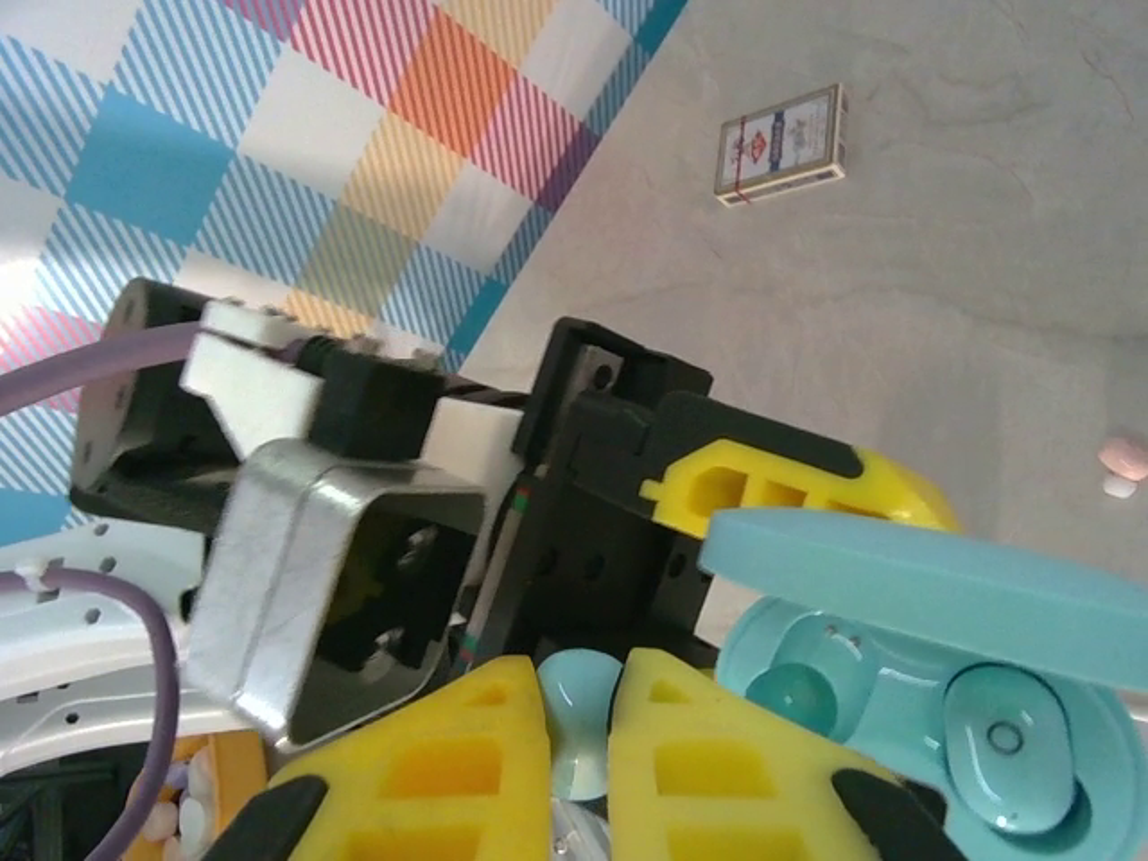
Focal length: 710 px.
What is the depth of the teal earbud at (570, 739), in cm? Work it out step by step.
True span ≈ 1.9 cm
Edge pixels: (563, 798), (582, 647)
Span in the image = √((582 - 563)² + (798 - 647)²) = 152 px
Depth = focal length × true span / span in the image = 710 × 1.9 / 152 = 8.9 cm
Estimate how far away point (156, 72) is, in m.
0.487
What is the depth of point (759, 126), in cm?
49.2
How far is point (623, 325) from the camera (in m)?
0.564
